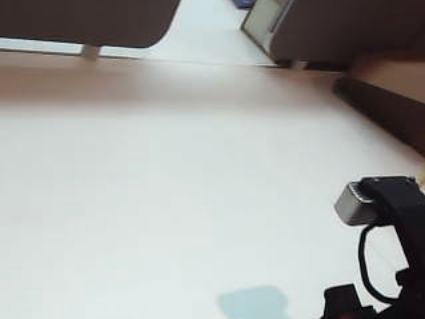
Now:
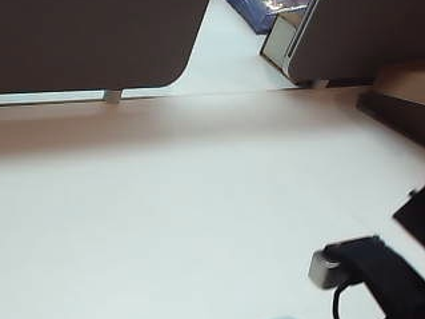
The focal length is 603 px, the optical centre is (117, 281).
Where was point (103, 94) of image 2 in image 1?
[81, 48]
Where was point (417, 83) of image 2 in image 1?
[396, 73]
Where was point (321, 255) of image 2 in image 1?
moved
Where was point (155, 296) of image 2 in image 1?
[128, 259]
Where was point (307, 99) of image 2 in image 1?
[285, 78]
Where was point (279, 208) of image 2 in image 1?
[255, 182]
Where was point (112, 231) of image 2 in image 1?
[86, 189]
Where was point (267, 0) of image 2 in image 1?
out of view
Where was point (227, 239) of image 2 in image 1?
[203, 208]
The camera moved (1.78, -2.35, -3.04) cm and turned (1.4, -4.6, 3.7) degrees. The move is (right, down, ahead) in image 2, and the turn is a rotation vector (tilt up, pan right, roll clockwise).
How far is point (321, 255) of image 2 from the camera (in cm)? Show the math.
Match in image 1: it moved, so can't triangulate
Depth by eye ≈ 44.9 cm
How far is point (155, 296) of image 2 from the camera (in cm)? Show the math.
Match in image 1: (128, 259)
Lens distortion: small
Corrected for the turn = (128, 259) rotated by (-1.4, 4.6, -3.7) degrees = (176, 271)
Shift in y = 271 − 296 = -25 px
Pixels from centre = 271 − 281 = -10 px
Depth = (focal length × move down − pixels from centre × move ahead) ÷ shift = (603 × (-2.35) − (-10) × (-3.04)) ÷ (-25) = (-1417.05 − 30.4) ÷ (-25) = -1447.45 ÷ (-25) = 57.9 cm
